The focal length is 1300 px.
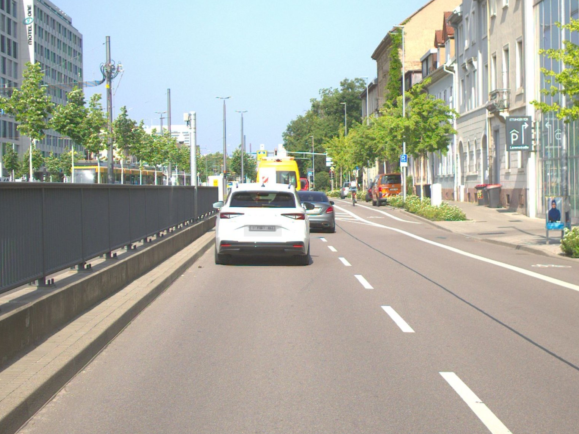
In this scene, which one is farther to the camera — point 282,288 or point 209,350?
point 282,288

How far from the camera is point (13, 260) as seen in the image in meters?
10.7

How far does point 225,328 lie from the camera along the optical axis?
13.7m

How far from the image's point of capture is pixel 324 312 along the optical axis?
15.6 m

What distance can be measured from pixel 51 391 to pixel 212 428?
1.38 metres

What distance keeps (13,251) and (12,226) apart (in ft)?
0.68

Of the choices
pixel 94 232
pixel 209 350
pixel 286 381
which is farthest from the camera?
pixel 94 232

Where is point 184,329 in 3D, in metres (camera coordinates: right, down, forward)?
(-1.11, 1.18, 13.73)

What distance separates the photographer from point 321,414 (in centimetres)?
863

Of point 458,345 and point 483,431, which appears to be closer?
point 483,431

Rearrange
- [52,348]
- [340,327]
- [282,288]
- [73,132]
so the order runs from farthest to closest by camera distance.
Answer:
[73,132]
[282,288]
[340,327]
[52,348]

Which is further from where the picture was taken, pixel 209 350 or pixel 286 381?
pixel 209 350

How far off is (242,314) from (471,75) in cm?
6559

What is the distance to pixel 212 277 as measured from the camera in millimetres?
21315

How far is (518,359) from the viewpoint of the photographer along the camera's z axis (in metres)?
11.5

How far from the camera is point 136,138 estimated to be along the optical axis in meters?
78.9

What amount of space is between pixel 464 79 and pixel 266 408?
238 ft

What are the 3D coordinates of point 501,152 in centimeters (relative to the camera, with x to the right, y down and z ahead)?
(1093, -328, 6674)

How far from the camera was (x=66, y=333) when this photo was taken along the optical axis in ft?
39.0

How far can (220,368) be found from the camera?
10.7 m

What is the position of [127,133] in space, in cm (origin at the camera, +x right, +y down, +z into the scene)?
(-975, -496, 7835)

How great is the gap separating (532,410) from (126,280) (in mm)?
8532

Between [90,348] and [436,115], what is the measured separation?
55.5 m
